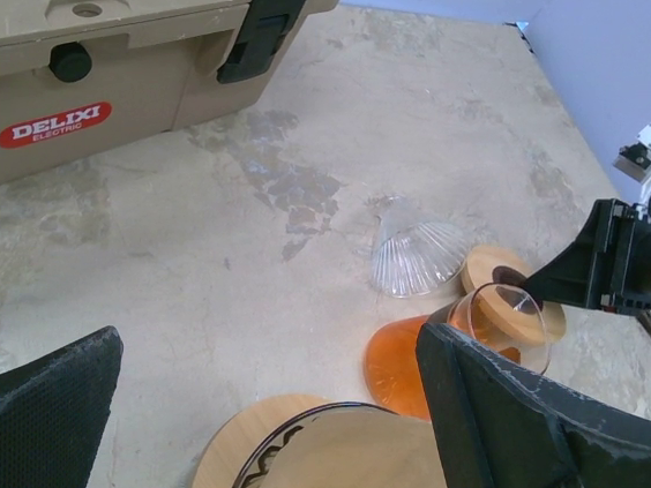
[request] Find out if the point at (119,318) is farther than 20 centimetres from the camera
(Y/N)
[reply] Y
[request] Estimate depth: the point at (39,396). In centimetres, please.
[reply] 9.5 centimetres
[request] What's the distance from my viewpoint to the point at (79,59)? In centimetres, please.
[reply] 27.8 centimetres
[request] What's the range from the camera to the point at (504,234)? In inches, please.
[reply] 23.5 inches
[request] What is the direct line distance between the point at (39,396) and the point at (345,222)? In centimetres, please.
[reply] 40.8 centimetres
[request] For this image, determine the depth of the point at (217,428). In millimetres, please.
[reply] 350 millimetres
